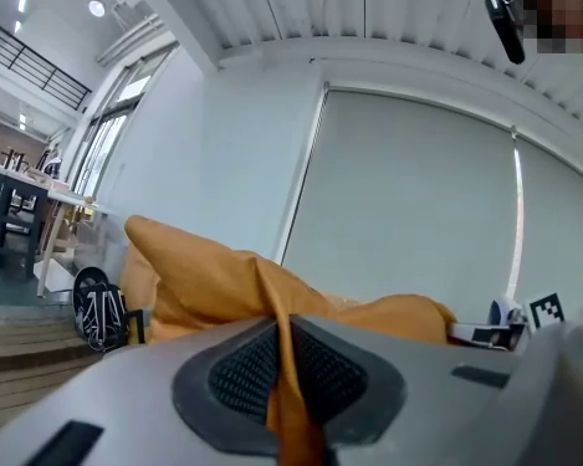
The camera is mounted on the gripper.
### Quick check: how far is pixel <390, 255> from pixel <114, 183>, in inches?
107.7 inches

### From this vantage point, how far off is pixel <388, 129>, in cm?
120.8 centimeters

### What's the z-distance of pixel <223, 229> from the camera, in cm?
114.4 centimeters

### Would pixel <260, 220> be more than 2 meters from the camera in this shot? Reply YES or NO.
NO

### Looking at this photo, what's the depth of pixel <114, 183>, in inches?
61.3 inches

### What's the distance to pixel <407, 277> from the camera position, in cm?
107.8 centimeters

